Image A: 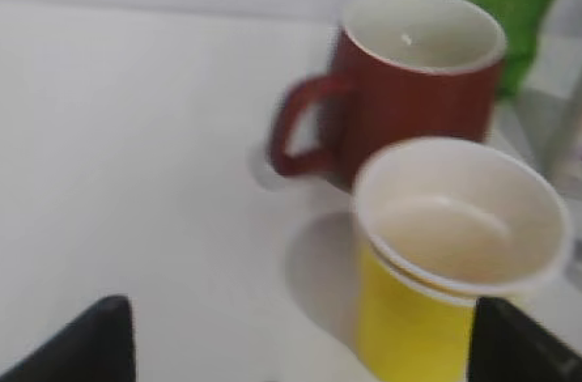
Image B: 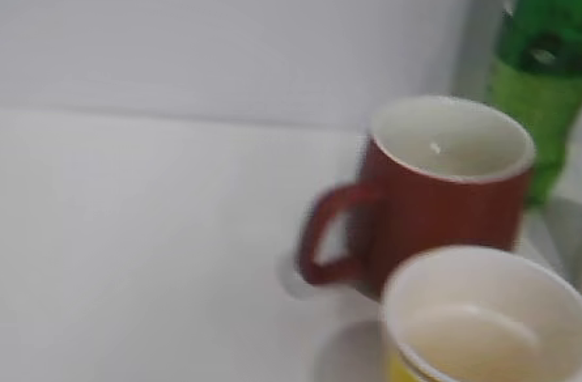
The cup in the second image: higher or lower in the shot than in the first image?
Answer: Lower.
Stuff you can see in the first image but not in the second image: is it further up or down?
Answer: Down.
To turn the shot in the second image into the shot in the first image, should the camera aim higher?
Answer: No.
